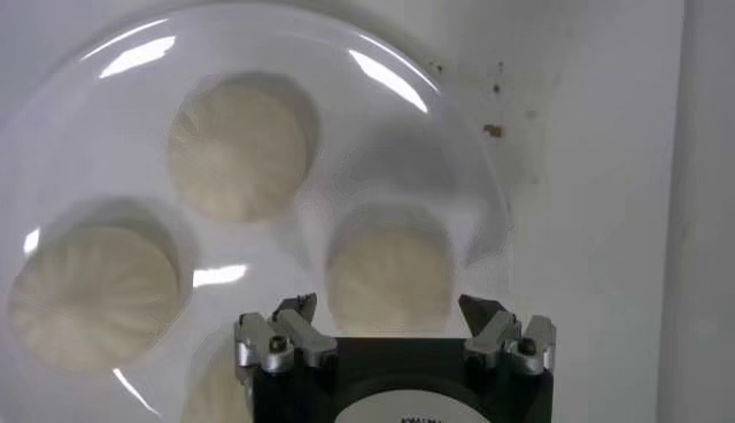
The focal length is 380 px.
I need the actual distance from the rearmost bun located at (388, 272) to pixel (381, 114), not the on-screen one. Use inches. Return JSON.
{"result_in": 4.2}
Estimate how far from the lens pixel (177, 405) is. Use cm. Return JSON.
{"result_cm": 24.2}
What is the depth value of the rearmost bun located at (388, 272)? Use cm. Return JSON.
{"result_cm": 26.0}
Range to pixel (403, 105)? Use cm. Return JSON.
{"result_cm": 24.7}
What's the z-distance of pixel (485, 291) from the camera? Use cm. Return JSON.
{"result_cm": 26.7}
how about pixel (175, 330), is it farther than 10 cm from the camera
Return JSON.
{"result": true}
